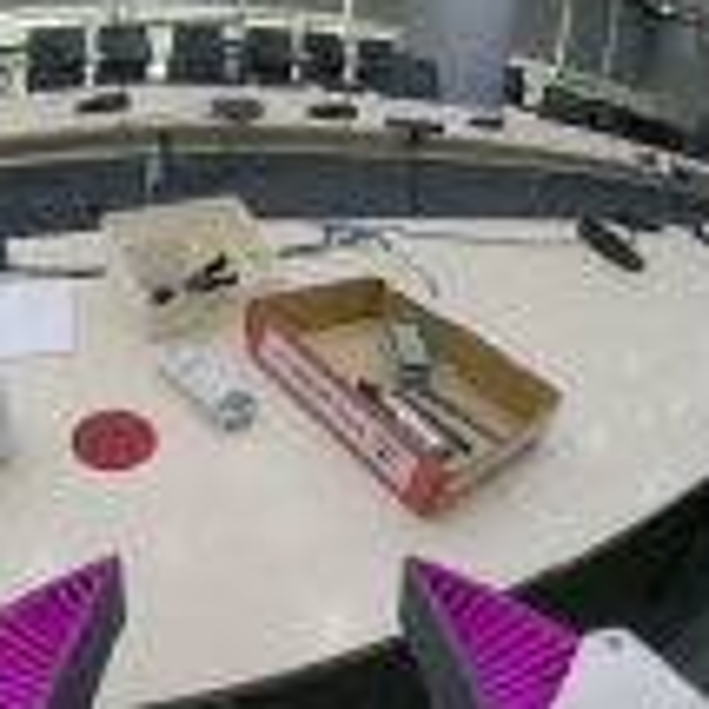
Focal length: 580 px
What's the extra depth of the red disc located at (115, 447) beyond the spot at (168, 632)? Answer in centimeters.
15.5 centimetres.
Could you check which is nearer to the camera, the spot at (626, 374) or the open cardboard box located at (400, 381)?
The open cardboard box located at (400, 381).
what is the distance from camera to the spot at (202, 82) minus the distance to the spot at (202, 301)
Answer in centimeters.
397.7 centimetres.
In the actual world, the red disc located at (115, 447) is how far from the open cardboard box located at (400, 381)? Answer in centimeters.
35.8 centimetres.
